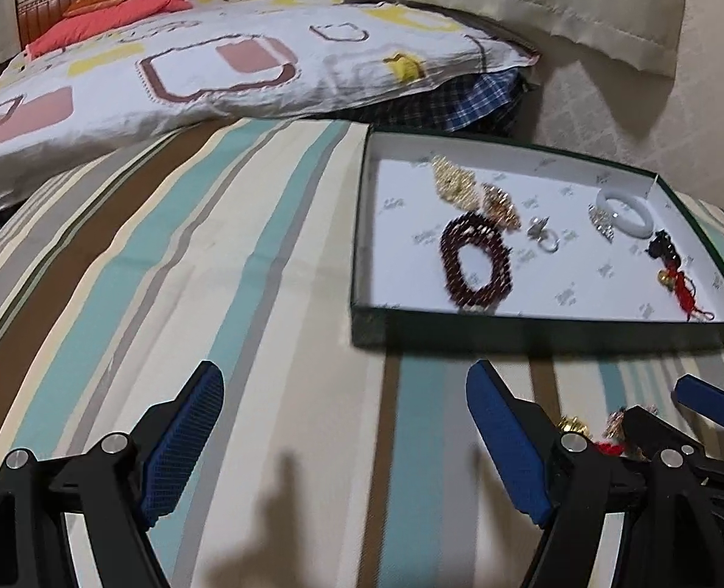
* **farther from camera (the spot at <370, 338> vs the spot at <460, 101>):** the spot at <460, 101>
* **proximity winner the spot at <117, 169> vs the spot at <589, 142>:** the spot at <117, 169>
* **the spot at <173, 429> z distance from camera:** 0.077 metres
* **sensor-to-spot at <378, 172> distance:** 0.315 metres
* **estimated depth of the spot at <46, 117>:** 0.335 metres
